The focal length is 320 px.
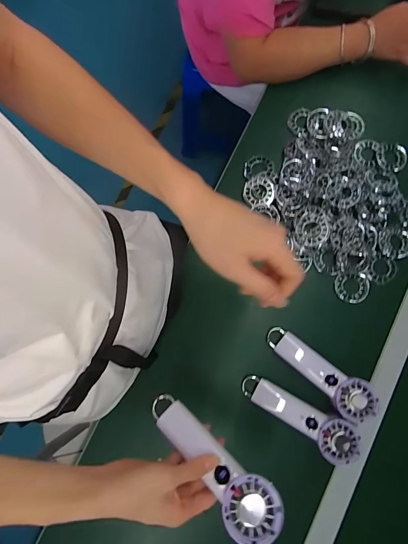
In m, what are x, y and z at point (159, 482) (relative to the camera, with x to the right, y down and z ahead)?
(-0.048, 0.228, 0.343)

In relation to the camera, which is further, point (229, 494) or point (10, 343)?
point (229, 494)

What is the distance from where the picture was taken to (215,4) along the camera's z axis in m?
0.578

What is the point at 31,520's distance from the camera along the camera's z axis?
12.12 inches

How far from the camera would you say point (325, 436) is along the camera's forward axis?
49.2 cm

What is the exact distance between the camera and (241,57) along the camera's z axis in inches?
24.38

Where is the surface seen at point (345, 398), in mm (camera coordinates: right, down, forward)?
(223, 198, 498)

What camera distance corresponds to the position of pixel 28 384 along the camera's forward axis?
0.986 ft

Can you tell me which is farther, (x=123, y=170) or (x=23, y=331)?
(x=123, y=170)

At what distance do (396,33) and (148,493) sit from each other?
2.731 ft

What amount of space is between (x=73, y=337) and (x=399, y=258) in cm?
55.7

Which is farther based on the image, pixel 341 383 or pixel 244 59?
pixel 244 59

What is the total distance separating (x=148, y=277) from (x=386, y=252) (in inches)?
17.34

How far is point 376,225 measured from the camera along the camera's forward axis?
582mm

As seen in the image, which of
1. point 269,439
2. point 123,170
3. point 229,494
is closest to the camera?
point 123,170

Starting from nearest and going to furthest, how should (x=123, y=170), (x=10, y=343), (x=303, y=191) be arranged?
(x=10, y=343) → (x=123, y=170) → (x=303, y=191)

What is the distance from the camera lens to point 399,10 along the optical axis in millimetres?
572

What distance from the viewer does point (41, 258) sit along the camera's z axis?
23.7cm

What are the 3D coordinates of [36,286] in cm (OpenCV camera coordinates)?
(-12.7, 1.1, 24.1)

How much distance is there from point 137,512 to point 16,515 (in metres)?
0.116

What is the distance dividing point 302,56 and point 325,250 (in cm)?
37.2

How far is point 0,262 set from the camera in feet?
0.687
